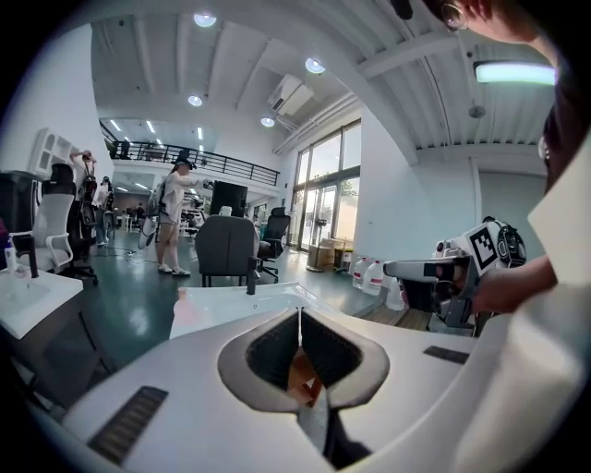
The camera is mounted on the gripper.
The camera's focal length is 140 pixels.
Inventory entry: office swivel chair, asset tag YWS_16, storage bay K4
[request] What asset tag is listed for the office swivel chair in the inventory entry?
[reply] Asset tag YWS_16
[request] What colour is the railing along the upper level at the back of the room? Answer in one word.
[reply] Black
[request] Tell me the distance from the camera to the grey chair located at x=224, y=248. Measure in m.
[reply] About 0.86 m.
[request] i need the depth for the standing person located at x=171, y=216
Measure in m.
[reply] About 1.36 m.
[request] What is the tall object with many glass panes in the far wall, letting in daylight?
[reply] It is a large window.
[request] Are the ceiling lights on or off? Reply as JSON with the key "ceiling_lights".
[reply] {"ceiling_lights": "on"}
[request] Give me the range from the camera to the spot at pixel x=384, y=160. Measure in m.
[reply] About 2.55 m.
